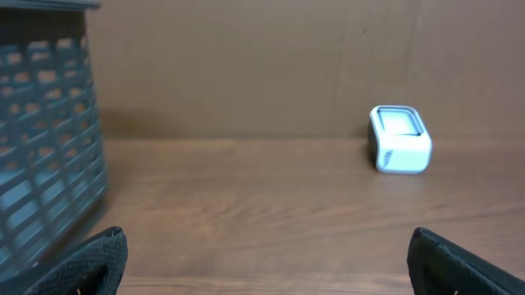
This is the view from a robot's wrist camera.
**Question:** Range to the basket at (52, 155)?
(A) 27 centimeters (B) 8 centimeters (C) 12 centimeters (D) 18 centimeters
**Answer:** (A) 27 centimeters

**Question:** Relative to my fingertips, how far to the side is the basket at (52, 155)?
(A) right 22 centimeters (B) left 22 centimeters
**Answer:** (B) left 22 centimeters

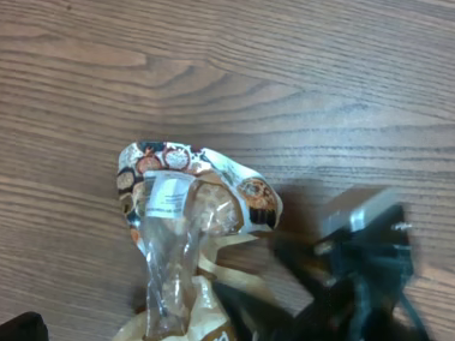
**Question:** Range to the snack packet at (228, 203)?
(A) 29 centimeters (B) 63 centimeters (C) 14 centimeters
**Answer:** (A) 29 centimeters

